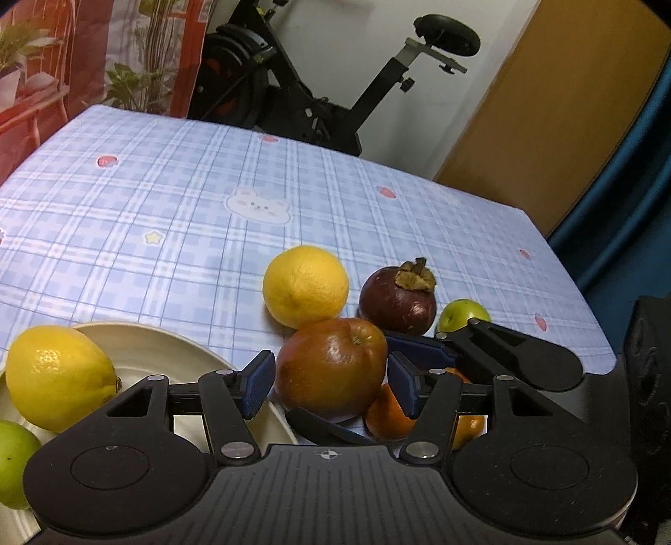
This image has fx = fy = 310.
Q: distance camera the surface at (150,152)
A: 11.5 inches
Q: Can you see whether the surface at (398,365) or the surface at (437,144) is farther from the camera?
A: the surface at (437,144)
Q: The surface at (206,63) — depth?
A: 34.5 inches
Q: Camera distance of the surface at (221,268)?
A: 9.0 inches
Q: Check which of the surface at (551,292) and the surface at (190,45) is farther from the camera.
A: the surface at (190,45)
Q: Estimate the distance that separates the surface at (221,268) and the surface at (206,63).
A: 43.1 inches
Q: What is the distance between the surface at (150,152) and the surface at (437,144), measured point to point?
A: 44.8 inches
